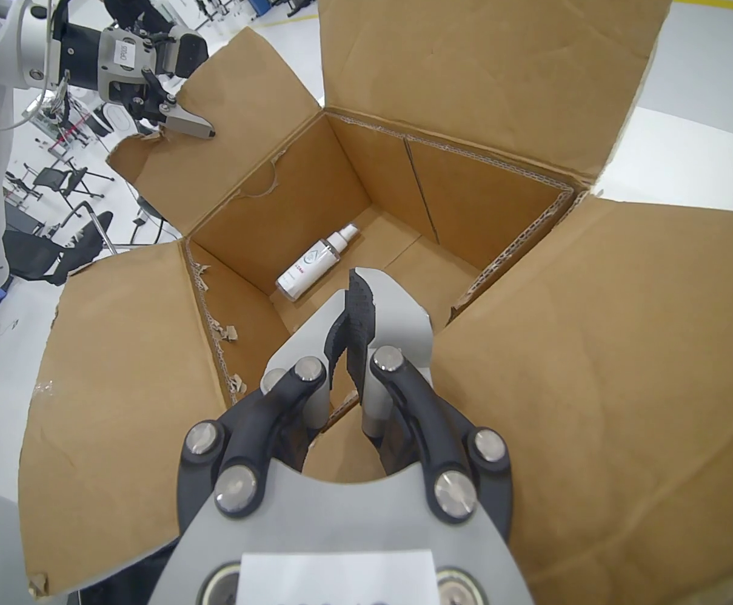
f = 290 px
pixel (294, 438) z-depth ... 8 cm.
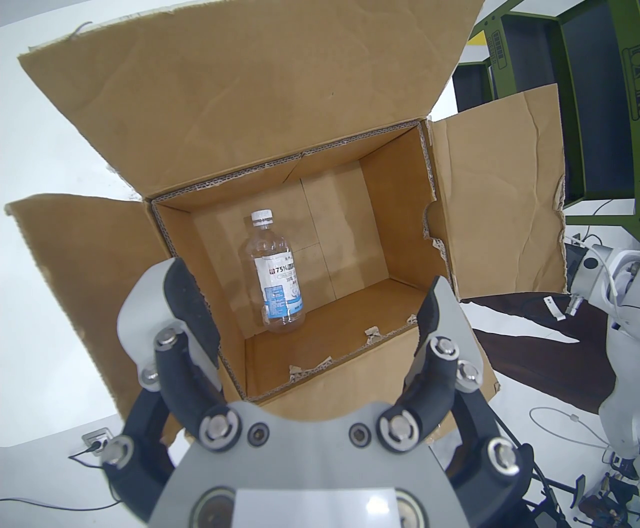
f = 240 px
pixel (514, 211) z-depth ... 26 cm.
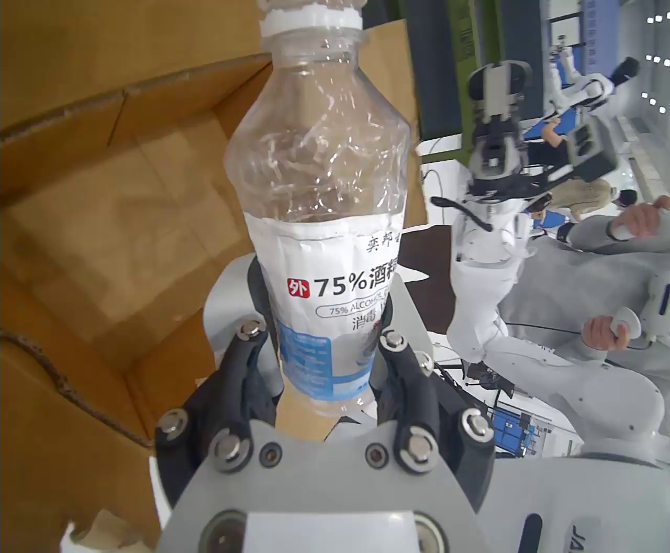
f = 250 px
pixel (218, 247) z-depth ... 37 cm.
